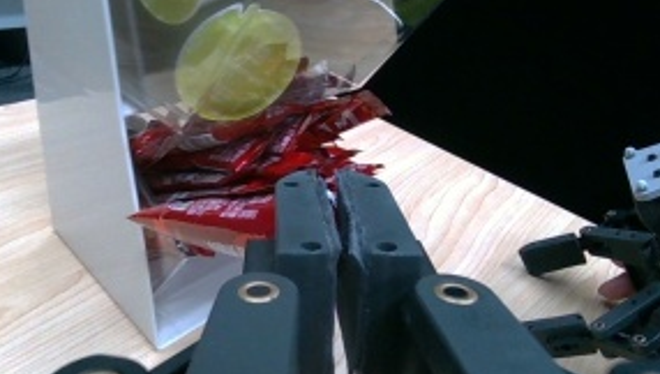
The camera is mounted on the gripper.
* **point column 624, row 255 camera distance:** 351 millimeters.
* **depth diff point column 559, row 282 - point column 100, row 317:** 124 millimeters.
* **more distant: point column 501, row 121 or point column 649, row 160:** Point column 501, row 121.
* **measured depth of point column 471, row 243:** 412 millimeters.
* **point column 28, row 19 camera distance:** 241 millimeters.
* **Euclidean point column 501, row 121–point column 28, row 19:** 742 millimeters.
